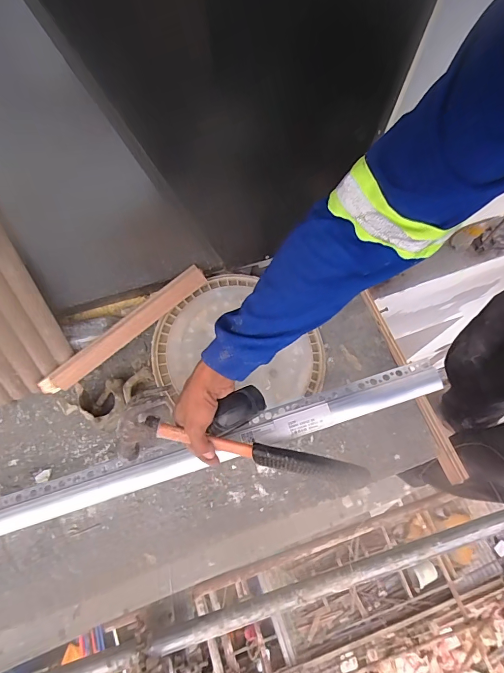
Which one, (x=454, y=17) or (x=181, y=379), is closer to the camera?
(x=454, y=17)

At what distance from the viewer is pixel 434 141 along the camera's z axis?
27.1 cm

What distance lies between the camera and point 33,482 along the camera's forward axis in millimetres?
594

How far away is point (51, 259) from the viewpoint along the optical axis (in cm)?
56.0

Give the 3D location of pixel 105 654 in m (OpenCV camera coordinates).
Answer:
(-0.317, 0.684, 0.822)

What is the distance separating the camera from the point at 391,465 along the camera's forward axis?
2.084ft

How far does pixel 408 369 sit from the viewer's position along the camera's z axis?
55.2 cm

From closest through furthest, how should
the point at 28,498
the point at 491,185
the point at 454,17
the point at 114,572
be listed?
the point at 491,185
the point at 454,17
the point at 28,498
the point at 114,572

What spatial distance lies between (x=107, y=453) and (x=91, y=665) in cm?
56.7

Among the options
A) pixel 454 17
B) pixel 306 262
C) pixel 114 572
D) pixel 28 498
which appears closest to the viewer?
pixel 306 262

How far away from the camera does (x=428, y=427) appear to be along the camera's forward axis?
2.180 feet

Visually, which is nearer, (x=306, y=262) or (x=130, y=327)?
(x=306, y=262)

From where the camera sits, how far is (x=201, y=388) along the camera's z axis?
1.429 ft

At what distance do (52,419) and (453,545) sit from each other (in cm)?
97.6

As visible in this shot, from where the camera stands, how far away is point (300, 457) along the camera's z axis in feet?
1.602

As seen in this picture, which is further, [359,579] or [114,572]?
[359,579]

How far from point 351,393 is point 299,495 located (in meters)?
0.197

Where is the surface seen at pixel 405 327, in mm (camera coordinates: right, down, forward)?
(727, -41, 1801)

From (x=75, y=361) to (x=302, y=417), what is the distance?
366 mm

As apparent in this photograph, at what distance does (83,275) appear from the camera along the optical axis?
59.2 centimetres

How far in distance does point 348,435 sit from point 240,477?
195mm

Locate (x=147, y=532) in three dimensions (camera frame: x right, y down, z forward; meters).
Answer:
(-0.158, 0.297, 0.577)

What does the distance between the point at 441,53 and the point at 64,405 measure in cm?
71.1
